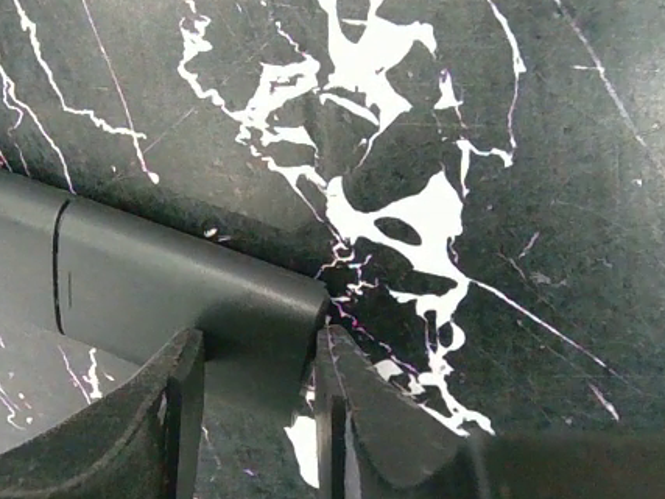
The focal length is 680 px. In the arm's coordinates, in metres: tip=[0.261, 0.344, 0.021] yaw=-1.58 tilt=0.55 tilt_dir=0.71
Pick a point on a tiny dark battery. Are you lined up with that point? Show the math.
Tiny dark battery: pixel (66, 262)
Going straight down, the gripper lands at: (258, 342)
Offset right in the picture: about -0.046 m
Offset up in the picture: about 0.013 m
Picture right, in the arm's axes = (cos(yaw), sin(yaw)) = (cos(-1.58), sin(-1.58)) = (-0.009, -1.000)
Picture up, in the arm's axes = (-sin(yaw), cos(yaw)) = (1.000, -0.009)
Move = offset right * picture right + offset up * picture up = -0.046 * (-0.009, -1.000) + 0.013 * (1.000, -0.009) = (0.013, 0.046) m
New position = tip + move = (0.261, 0.344) + (0.013, 0.046) = (0.274, 0.390) m
Length of the move = sqrt(0.013^2 + 0.046^2) = 0.048 m
Lined up (within 0.02 m)? 0.048 >= 0.02, so no
